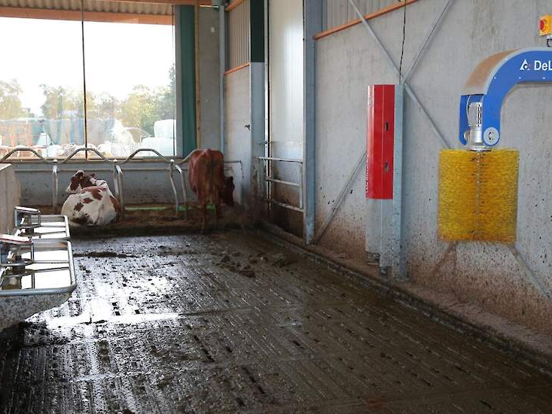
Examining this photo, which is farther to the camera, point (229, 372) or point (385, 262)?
point (385, 262)

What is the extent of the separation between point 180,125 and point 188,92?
2.26 ft

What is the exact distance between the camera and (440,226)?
3.91 m

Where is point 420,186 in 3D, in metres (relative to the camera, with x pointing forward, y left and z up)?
(6.11, -1.29, 0.19)

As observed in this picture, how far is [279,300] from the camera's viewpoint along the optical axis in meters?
5.86

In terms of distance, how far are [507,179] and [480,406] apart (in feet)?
3.87

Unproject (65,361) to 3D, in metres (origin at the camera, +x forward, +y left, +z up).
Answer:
(4.28, 1.30, -0.96)

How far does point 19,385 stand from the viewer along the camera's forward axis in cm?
386

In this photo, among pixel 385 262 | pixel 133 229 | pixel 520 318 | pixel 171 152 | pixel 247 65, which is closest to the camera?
pixel 520 318

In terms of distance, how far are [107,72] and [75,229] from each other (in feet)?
16.3

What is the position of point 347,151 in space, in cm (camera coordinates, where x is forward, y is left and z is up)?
(763, -80, 62)

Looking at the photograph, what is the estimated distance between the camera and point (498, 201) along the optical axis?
362cm

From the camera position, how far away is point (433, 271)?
5.90m

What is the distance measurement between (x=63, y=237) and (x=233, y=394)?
2270 millimetres

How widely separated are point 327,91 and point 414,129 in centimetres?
217

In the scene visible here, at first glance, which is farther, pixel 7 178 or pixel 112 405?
pixel 7 178

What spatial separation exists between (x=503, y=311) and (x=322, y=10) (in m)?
4.74

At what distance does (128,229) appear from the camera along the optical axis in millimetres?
10255

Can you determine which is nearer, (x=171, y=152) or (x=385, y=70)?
(x=385, y=70)

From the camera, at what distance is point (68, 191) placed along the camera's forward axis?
1156 centimetres

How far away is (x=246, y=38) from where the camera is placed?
12.6 metres

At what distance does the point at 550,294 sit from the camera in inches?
175

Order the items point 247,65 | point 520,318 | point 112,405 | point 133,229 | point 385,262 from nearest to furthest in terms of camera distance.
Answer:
point 112,405 < point 520,318 < point 385,262 < point 133,229 < point 247,65
